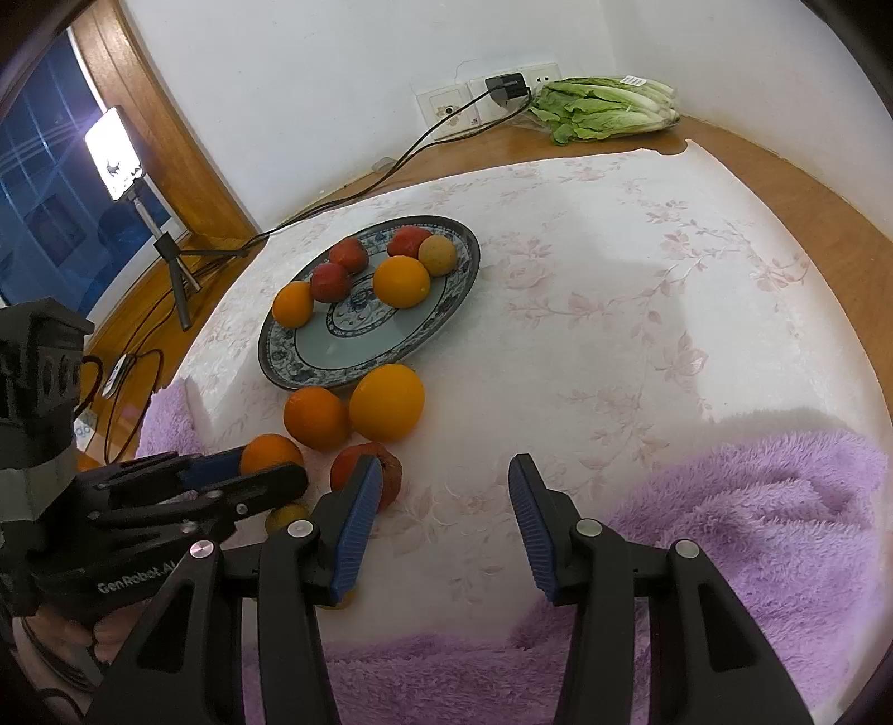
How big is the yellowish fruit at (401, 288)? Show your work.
Actual size ≈ 3.3 cm
Edge pixels: (401, 256), (401, 308)
Size in the image = 308 − 256 = 52 px
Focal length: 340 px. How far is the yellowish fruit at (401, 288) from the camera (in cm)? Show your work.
Distance from the camera = focal length × actual size ÷ size in the image = 340 × 3.3 ÷ 52 = 21.6 cm
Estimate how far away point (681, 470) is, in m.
0.10
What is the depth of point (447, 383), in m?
0.18
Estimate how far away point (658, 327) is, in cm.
15.6
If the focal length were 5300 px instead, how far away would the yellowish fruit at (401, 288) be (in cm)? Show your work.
Distance from the camera = focal length × actual size ÷ size in the image = 5300 × 3.3 ÷ 52 = 336.3 cm
